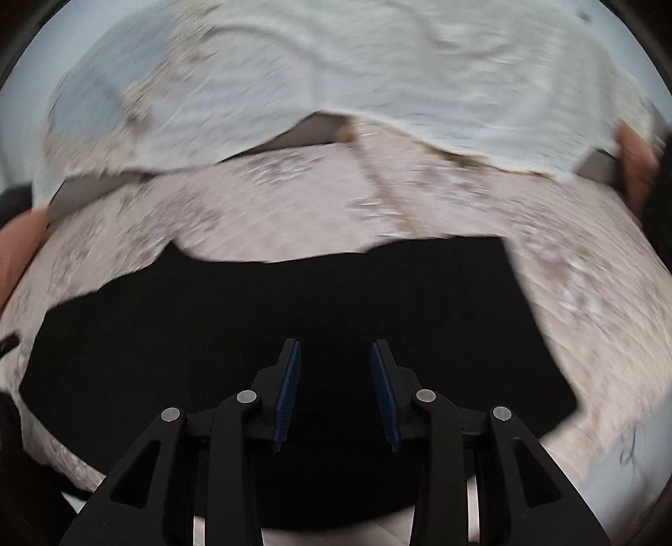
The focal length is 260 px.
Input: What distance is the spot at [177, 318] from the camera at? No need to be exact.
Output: Approx. 7 inches
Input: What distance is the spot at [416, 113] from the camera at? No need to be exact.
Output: Approx. 16 inches
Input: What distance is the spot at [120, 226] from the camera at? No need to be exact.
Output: Approx. 14 inches
